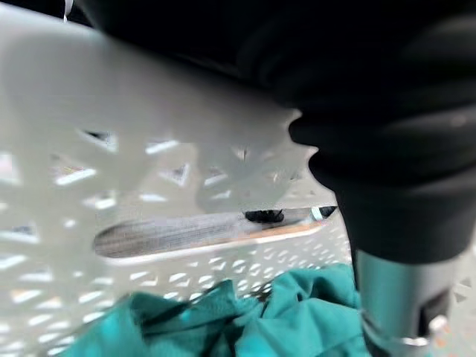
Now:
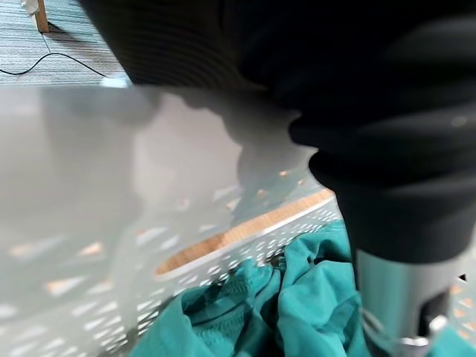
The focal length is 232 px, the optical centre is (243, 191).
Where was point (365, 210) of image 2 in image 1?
on the gripper
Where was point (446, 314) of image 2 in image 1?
on the gripper
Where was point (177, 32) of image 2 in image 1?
moved
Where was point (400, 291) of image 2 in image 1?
moved
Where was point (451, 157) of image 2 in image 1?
on the gripper
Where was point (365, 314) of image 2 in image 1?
on the gripper
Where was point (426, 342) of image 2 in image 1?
on the gripper
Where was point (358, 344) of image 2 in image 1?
out of view
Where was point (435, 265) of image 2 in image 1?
on the gripper
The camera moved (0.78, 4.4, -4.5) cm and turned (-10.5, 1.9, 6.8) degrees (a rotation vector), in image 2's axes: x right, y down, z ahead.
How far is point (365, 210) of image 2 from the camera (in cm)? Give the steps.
In image 1: it moves with the camera, so can't triangulate
Depth ~ 6.2 cm
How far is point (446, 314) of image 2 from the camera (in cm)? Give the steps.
In image 1: it moves with the camera, so can't triangulate
Depth ~ 7.4 cm
